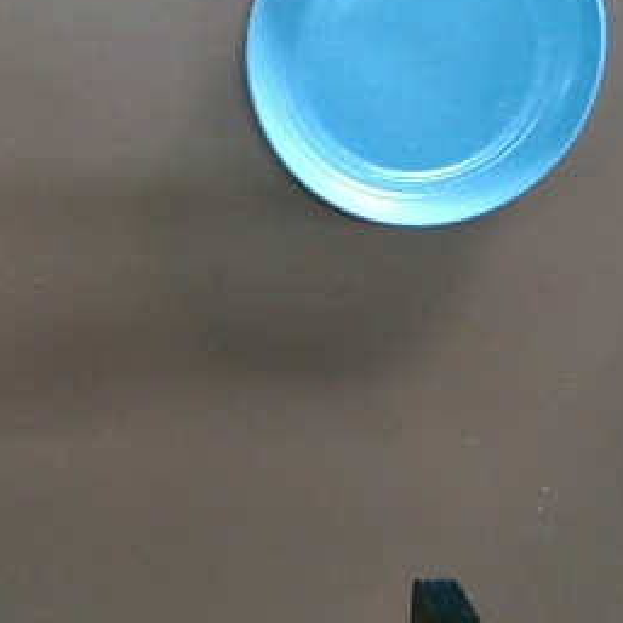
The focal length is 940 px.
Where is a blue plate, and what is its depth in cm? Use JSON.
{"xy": [427, 42], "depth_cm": 53.9}
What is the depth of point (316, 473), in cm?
62.2
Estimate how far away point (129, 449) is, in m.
0.62
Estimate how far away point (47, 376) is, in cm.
60.7
